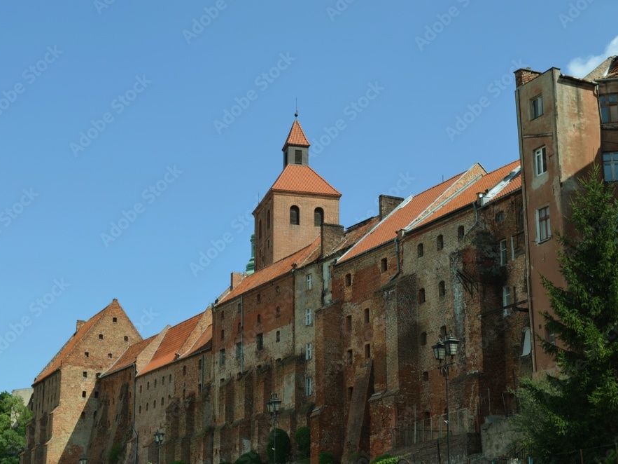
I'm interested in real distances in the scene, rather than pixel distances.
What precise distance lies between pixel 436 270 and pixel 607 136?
42.0ft

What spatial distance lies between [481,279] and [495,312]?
169 cm

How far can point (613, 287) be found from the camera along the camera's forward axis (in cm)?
3388

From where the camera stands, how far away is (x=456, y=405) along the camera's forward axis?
5053 cm

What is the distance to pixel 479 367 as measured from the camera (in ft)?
164

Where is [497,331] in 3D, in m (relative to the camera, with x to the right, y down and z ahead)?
(8.77, 4.65, 50.50)

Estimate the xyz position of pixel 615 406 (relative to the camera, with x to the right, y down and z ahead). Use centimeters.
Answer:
(912, 517, 3228)

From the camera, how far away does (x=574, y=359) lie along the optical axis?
111 ft

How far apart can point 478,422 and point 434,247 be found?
1058 cm

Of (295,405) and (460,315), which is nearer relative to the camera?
(460,315)

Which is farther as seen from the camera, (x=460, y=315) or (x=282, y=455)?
(x=282, y=455)

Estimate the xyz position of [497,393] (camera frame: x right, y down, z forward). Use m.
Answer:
(8.64, 7.38, 49.59)

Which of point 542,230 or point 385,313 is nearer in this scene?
point 542,230

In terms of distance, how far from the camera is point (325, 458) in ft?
196

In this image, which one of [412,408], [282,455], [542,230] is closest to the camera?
[542,230]

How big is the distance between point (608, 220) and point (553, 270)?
971 centimetres

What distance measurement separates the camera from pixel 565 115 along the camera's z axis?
151ft

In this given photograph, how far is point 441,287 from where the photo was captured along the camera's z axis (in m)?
54.8

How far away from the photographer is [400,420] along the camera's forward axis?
54.1 m

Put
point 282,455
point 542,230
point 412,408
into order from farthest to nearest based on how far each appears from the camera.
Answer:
point 282,455, point 412,408, point 542,230

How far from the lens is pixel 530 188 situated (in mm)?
47132

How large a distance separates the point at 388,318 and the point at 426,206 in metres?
8.24

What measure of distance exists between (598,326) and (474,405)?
16076mm
